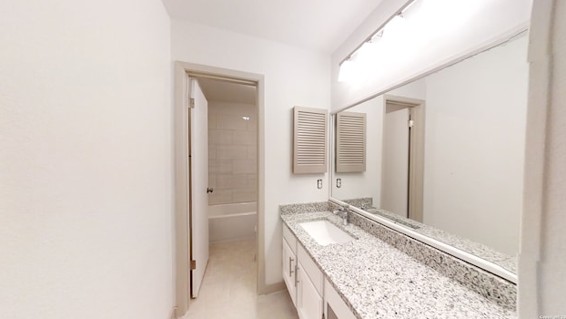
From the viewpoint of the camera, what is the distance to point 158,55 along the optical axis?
1.18m

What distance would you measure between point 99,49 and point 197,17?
0.95 m

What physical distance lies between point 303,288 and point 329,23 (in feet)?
6.28

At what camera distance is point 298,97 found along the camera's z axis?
170 cm

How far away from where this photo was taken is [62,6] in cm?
53

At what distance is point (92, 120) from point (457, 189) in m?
1.59

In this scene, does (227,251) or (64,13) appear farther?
(227,251)

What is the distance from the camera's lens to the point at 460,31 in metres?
0.85

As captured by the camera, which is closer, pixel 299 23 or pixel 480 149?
pixel 480 149

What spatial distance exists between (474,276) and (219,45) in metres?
2.04

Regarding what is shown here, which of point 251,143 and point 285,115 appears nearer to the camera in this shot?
point 285,115

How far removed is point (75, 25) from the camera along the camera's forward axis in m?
0.57

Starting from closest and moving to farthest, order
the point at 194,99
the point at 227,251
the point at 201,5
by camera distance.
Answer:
1. the point at 201,5
2. the point at 194,99
3. the point at 227,251

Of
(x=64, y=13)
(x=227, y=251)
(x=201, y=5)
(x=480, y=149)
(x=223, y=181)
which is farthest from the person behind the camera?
(x=223, y=181)

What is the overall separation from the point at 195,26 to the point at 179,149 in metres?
0.95

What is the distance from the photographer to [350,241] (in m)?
1.31

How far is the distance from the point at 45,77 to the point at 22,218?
37 cm

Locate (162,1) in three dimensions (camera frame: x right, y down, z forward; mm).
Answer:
(-814, -1059, 1213)

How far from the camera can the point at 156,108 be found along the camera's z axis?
113 cm

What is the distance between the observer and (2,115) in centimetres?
40

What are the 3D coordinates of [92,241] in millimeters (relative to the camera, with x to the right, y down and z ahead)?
(-679, 293, 634)

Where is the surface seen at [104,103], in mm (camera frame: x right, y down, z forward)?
(-690, -215, 689)

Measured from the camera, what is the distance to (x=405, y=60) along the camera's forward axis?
109cm
